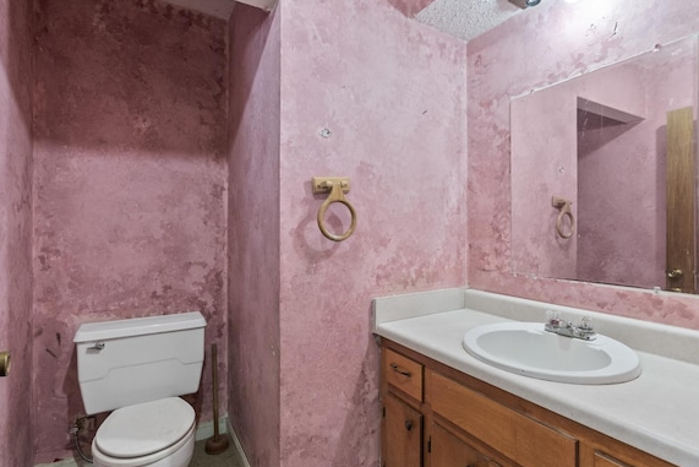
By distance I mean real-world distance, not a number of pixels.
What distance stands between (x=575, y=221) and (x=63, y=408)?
2607 mm

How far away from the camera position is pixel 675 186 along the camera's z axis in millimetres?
1165

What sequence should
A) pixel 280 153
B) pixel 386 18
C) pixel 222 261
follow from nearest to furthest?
pixel 280 153, pixel 386 18, pixel 222 261

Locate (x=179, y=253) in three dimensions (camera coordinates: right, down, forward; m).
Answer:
(-1.00, 0.12, 2.02)

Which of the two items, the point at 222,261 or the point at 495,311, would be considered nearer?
the point at 495,311

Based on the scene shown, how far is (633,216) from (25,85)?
2579mm

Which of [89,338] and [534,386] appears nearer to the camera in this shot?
[534,386]

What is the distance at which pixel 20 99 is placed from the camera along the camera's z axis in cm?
148

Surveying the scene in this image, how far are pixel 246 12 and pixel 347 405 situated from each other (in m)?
1.92

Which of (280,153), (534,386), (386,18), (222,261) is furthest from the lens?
(222,261)

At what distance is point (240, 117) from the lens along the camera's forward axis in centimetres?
184

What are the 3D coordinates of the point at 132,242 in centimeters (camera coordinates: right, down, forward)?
(-121, 5, 190)

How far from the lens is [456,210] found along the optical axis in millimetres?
1795

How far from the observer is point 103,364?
63.6 inches

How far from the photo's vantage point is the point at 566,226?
148cm

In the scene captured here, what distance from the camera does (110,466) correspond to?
127 cm

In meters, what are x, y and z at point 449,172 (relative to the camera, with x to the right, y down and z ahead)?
(0.50, -0.31, 1.77)

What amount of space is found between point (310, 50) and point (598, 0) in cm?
109

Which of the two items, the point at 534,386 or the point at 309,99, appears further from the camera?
the point at 309,99

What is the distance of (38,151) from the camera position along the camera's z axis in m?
1.69

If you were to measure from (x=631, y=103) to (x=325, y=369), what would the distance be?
1.51 m

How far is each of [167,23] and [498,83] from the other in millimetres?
1859

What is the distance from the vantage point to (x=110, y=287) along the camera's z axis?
1.85 metres
